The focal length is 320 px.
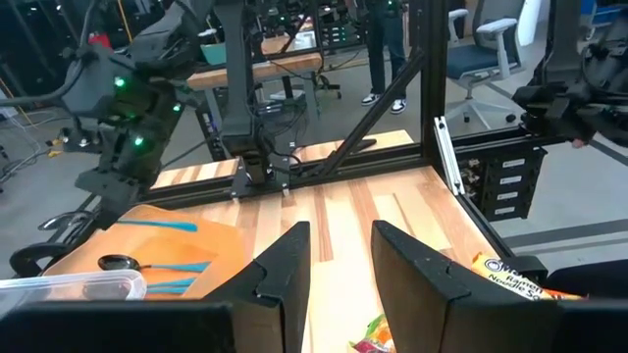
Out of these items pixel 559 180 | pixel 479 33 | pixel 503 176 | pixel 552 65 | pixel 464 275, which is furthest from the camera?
pixel 479 33

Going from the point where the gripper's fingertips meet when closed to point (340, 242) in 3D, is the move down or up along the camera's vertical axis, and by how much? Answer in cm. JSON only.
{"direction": "down", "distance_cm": 8.6}

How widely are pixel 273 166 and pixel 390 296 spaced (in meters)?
0.607

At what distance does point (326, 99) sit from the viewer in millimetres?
3539

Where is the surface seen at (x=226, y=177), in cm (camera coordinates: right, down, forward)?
(-20.9, -0.4, 73.9)

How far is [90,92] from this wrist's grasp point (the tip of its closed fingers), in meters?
0.358

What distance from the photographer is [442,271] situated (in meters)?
0.069

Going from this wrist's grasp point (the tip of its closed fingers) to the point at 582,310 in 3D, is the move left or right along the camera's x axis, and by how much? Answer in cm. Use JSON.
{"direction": "right", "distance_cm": 2.0}

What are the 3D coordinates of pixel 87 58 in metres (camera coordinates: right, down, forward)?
(-0.245, -0.130, 0.337)

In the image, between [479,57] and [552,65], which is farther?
[479,57]

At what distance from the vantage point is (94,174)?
365mm

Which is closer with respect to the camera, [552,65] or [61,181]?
[552,65]

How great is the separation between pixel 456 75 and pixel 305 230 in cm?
264.9

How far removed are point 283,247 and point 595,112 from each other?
24.87 inches

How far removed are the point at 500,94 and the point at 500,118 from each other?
2.077ft

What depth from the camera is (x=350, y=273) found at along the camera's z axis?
47.2 cm

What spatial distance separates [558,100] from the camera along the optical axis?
570 mm

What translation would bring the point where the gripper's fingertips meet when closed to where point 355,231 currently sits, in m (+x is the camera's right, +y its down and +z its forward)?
(0.058, 0.071, 0.439)

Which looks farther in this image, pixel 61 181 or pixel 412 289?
pixel 61 181

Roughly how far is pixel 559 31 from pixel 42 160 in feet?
14.820

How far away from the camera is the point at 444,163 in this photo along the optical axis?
608 mm

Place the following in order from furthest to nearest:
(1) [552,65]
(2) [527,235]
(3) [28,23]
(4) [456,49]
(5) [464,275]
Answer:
1. (3) [28,23]
2. (4) [456,49]
3. (2) [527,235]
4. (1) [552,65]
5. (5) [464,275]

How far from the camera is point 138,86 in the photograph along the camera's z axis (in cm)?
36.0

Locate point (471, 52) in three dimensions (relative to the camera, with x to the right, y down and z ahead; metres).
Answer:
(1.288, -1.054, 2.611)

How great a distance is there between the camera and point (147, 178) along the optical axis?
1.348ft

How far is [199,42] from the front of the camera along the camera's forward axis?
1.434 feet

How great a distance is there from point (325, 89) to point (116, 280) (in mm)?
3544
